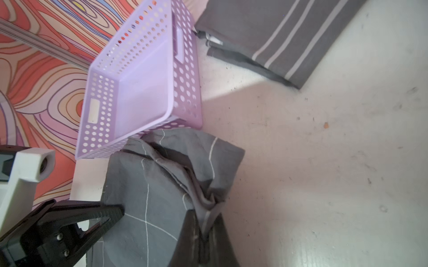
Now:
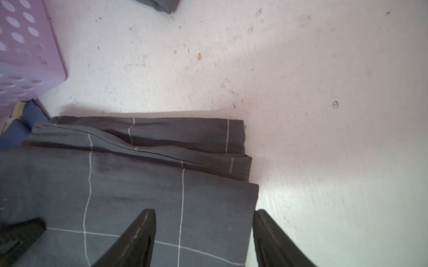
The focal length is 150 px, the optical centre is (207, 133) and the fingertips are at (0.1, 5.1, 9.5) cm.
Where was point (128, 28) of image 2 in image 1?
[256, 96]
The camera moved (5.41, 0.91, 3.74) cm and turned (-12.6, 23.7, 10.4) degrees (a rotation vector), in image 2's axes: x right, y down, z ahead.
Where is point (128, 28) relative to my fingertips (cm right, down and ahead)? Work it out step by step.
In image 1: (256, 96)
Lens distortion: small
With the camera's turn undone = (256, 96) rotated by (12.6, -23.7, -10.4) degrees = (183, 57)
Parallax in x = 183 − 128 = 55 px
Pixels from centre = 183 − 207 = -24 px
Depth = (focal length × move right − pixels from centre × move ahead) ÷ parallax = (150 × 5.41 − (-24) × 3.74) ÷ 55 = (811.5 − (-89.76)) ÷ 55 = 901.26 ÷ 55 = 16.4 cm
Right of the camera ≈ -8.6 cm
Down from the camera ≈ -10.8 cm
Offset = (right, down, depth) − fingertips = (-8.6, -10.8, 16.4) − (0.1, 5.1, 9.5) = (-8.7, -15.9, 6.9) cm
Between the fingers? no
